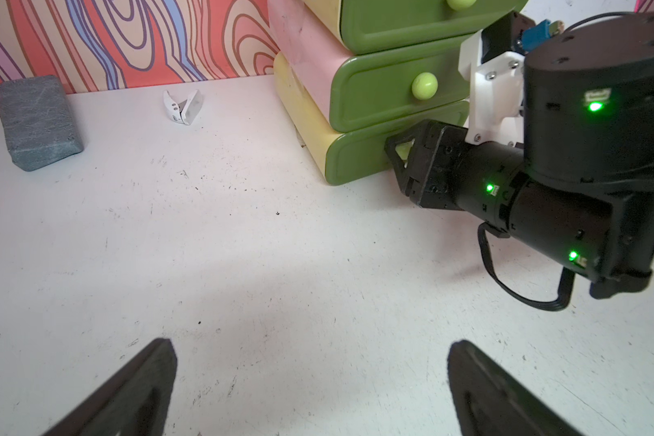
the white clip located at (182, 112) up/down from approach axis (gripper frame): up by 18 millimeters
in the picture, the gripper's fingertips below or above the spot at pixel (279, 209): below
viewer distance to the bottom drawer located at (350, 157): 306 millimeters
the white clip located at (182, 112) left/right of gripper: left
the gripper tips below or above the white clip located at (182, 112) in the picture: below
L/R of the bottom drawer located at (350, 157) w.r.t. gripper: right
